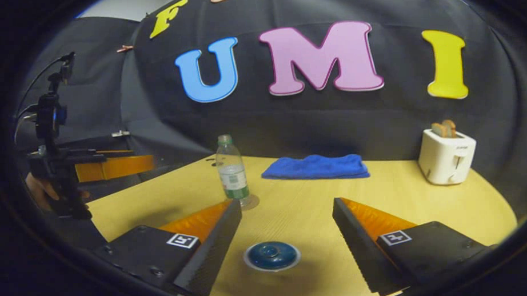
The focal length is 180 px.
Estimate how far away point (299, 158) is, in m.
0.71
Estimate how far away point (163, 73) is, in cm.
72.4
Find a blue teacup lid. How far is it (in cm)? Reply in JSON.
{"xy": [269, 256], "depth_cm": 23.7}
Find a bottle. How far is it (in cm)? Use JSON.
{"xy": [228, 161], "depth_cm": 38.8}
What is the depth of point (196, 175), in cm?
64.8
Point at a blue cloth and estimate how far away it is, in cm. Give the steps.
Location: (318, 167)
Edge pixels: (268, 167), (365, 166)
Apparent span = sqrt((365 - 268)^2 + (167 - 166)^2) = 97 px
Real span ≈ 33.2 cm
Distance = focal length * real span / apparent span = 180 * 33.2 / 97 = 61.6 cm
